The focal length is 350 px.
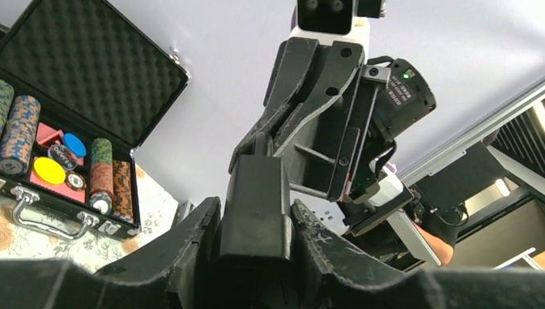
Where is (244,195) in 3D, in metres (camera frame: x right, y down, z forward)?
(-0.009, 0.013, 0.109)

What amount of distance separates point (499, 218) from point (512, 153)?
0.915m

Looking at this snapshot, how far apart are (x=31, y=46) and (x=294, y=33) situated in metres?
0.525

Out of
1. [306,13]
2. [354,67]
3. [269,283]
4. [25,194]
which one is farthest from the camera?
[25,194]

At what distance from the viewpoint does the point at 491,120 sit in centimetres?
83.1

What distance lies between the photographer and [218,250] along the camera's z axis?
9.3 centimetres

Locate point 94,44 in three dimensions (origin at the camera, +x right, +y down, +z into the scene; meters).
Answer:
(-0.324, -0.200, 0.619)

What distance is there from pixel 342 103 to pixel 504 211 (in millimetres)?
5165

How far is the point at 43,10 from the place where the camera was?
554mm

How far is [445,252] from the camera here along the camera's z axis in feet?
3.686

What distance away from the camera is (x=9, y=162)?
459 mm

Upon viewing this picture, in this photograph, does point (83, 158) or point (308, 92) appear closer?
point (308, 92)

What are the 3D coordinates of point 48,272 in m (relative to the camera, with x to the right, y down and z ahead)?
(-0.023, 0.012, 0.034)

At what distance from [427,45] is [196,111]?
0.529 meters

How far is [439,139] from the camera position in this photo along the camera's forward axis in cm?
86.9

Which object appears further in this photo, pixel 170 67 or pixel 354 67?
pixel 170 67

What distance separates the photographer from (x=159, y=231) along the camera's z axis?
2.322ft

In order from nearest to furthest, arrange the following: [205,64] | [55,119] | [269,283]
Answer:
[269,283] < [55,119] < [205,64]

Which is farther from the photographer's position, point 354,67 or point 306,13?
point 306,13

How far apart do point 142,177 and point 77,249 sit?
287 mm

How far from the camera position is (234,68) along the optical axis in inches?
30.18

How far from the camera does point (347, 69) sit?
0.220 meters

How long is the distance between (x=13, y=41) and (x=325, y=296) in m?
0.679
